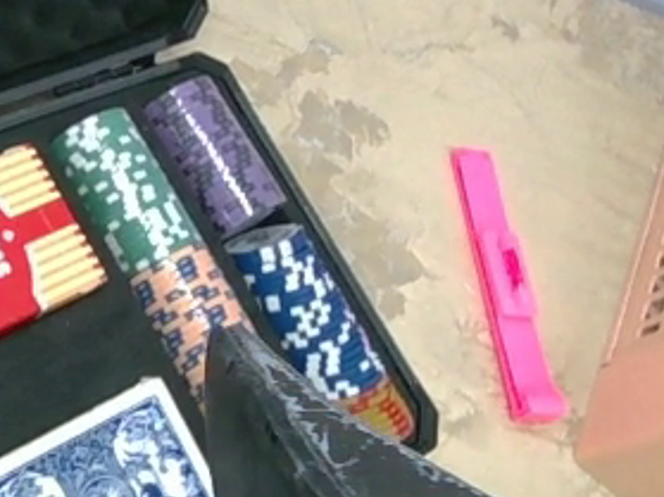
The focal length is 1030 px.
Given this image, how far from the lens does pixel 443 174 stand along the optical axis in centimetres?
62.7

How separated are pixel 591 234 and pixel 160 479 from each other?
37.6cm

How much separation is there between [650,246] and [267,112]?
0.863 ft

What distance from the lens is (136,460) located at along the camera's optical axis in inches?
15.03

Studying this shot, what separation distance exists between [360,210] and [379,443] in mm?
476

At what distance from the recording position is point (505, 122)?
26.65 inches

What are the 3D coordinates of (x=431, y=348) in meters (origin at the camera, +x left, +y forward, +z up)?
(-0.048, 0.568, -0.051)

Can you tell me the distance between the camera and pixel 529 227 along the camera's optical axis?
2.129ft

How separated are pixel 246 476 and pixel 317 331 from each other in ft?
1.087

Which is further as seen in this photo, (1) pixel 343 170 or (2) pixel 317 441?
(1) pixel 343 170

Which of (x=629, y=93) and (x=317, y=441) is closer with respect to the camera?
(x=317, y=441)

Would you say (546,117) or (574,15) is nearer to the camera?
(546,117)

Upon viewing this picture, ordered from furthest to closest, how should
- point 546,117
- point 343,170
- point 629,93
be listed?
point 629,93 > point 546,117 > point 343,170

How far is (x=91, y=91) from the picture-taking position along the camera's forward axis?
440mm

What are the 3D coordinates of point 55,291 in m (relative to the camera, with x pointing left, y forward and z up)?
(0.106, 0.385, -0.017)

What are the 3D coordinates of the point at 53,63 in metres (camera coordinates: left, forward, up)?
(0.123, 0.439, 0.082)

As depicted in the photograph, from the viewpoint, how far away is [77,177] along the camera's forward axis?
0.413 metres

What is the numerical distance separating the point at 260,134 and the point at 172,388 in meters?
0.139

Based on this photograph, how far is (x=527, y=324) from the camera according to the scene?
0.603 meters

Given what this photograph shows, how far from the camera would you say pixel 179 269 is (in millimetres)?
413

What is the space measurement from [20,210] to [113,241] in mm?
42

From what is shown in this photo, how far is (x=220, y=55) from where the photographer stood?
0.563 m

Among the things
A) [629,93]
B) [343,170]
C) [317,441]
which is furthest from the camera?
[629,93]
